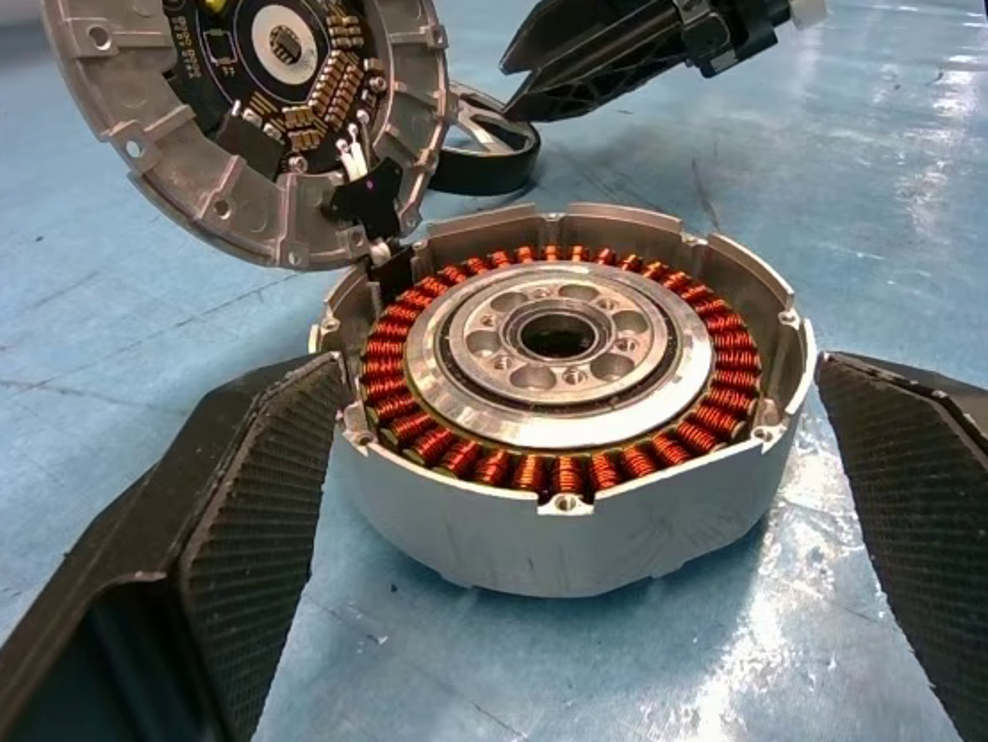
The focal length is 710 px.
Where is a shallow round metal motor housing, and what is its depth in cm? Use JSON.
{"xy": [585, 377], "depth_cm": 12.8}
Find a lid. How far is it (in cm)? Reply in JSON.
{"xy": [248, 38], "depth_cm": 13.6}
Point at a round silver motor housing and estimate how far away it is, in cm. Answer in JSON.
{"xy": [487, 537], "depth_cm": 10.6}
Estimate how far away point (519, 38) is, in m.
0.28
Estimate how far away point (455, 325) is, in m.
0.14
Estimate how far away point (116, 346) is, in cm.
18.4
